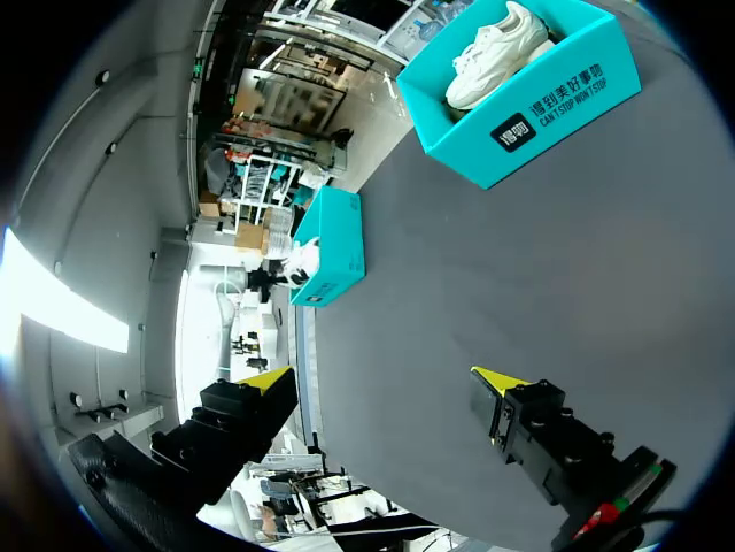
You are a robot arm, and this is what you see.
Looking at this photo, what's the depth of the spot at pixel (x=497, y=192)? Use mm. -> Approx. 344 millimeters.
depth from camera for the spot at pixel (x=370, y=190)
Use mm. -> Approx. 723 millimeters.
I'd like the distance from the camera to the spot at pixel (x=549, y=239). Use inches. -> Approx. 10.5 inches.
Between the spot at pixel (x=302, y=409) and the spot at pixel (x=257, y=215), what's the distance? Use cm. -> Approx. 404.5 centimeters.
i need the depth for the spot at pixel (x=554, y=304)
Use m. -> Approx. 0.256 meters.
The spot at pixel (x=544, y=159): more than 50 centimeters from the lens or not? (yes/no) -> No.
